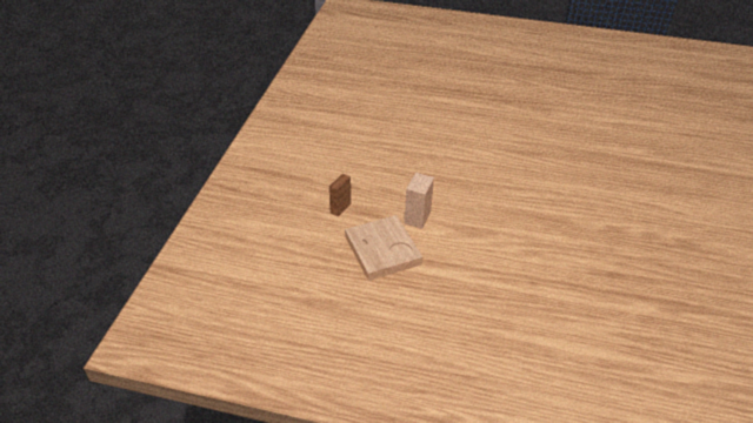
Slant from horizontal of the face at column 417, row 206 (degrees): 90
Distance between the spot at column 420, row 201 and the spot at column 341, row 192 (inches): 4.4
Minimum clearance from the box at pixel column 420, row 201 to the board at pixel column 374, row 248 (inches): 0.4
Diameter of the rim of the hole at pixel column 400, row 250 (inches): 1.2
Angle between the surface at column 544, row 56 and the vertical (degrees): 90
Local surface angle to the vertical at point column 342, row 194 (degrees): 0
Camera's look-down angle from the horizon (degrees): 43
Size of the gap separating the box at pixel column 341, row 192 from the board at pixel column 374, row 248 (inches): 1.6
